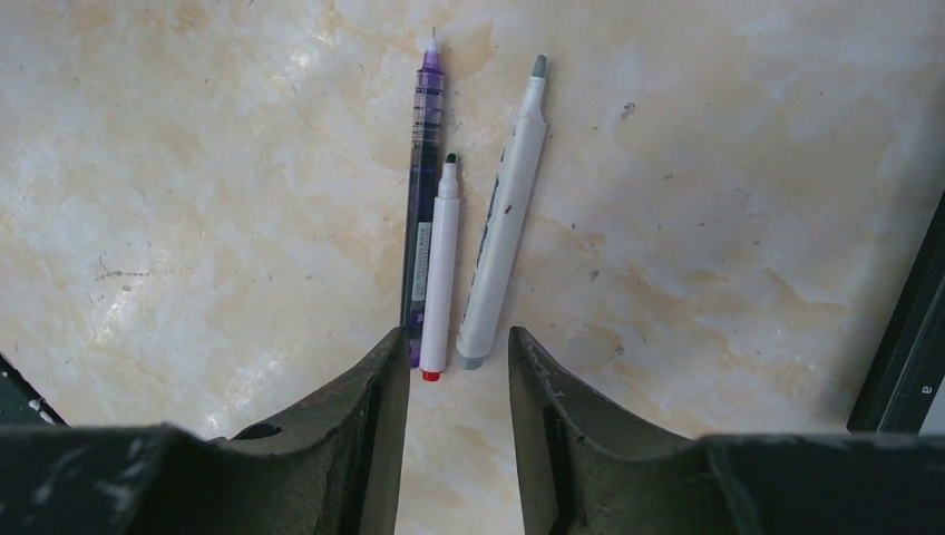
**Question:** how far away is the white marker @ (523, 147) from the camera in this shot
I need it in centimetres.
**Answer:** Roughly 15.6 centimetres

